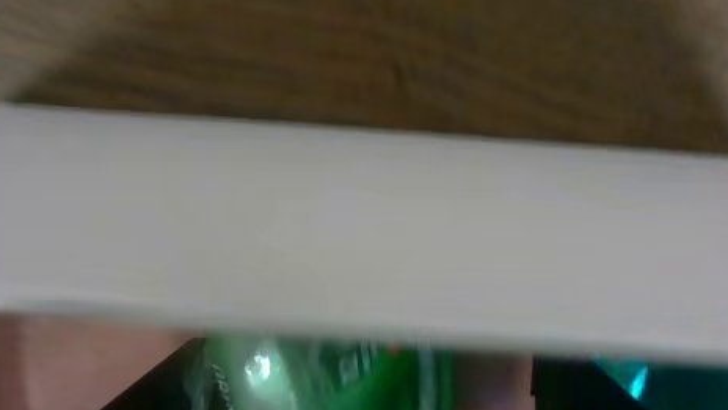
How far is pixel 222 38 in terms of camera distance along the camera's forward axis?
0.12m

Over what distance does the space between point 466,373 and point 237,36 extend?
0.11 m

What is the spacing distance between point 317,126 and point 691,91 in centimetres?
9.2

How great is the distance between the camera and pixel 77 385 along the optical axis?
0.15 m

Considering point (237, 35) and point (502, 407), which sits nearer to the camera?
point (237, 35)

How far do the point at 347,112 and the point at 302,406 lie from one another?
7.2 cm

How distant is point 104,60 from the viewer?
0.12 m

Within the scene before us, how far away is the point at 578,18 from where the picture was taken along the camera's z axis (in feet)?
0.39

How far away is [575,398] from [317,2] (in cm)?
9.6

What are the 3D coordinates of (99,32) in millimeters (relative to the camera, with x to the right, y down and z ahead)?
(-64, -42, 120)

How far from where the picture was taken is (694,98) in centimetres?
12.4

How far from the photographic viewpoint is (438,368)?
5.54 inches

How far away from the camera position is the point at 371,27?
0.12 meters

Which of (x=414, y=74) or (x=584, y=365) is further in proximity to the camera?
(x=414, y=74)

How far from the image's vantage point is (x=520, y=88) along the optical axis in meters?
0.12

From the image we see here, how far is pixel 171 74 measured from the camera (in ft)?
0.40

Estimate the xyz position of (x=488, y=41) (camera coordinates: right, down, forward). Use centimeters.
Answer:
(3.0, -3.9, 12.0)

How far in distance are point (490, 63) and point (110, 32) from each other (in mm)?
92

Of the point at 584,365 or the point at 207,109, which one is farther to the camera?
the point at 207,109

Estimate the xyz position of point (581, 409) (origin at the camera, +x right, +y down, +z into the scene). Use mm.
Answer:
(30, 29, 73)

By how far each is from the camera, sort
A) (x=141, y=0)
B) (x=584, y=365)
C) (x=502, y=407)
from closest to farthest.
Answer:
(x=584, y=365)
(x=141, y=0)
(x=502, y=407)

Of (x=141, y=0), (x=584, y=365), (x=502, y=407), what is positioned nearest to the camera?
(x=584, y=365)
